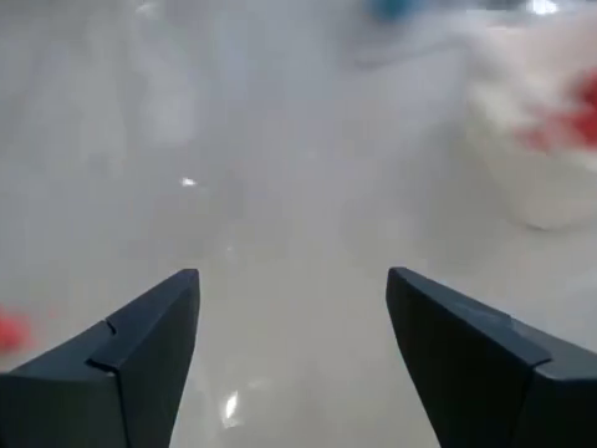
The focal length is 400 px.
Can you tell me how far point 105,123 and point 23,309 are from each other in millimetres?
165

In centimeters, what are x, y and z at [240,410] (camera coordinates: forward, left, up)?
(24.1, 3.5, -11.1)

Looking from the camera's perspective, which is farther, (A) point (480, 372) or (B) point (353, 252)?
(B) point (353, 252)

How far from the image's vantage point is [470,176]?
0.303 m

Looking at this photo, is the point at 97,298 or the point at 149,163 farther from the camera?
the point at 149,163

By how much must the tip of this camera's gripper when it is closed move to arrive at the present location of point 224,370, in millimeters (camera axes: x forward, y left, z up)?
(141, 48, -74)

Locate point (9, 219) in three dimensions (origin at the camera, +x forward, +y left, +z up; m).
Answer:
(0.301, 0.229, 0.003)

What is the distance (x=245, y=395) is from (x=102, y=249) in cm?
14.8

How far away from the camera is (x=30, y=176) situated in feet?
1.045

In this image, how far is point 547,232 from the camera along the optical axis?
0.284 m

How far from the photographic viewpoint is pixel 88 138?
333 mm

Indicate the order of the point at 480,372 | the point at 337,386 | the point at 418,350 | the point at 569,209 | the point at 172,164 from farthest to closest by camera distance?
the point at 172,164 → the point at 569,209 → the point at 337,386 → the point at 418,350 → the point at 480,372

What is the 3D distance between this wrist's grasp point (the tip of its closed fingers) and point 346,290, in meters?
0.165

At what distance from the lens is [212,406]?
9.53 inches

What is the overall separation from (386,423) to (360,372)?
3.0 cm

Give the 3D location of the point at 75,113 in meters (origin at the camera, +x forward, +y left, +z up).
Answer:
(0.345, 0.200, 0.099)

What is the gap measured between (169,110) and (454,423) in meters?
0.327

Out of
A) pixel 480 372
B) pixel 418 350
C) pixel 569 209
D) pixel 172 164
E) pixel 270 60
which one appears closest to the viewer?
pixel 480 372

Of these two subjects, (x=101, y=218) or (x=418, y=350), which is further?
(x=101, y=218)

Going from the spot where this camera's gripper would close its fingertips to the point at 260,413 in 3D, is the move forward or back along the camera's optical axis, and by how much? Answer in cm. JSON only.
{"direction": "forward", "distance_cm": 13.0}

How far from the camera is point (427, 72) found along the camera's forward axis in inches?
13.74

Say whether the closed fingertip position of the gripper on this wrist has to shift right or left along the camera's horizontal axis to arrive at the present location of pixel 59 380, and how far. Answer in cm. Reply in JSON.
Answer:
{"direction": "left", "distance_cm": 3.0}

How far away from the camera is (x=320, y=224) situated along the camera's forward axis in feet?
0.957

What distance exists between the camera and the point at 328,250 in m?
0.283

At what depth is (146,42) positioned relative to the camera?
381mm

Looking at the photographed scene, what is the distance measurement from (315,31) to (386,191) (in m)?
0.178

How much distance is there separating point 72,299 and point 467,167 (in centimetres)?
29.9
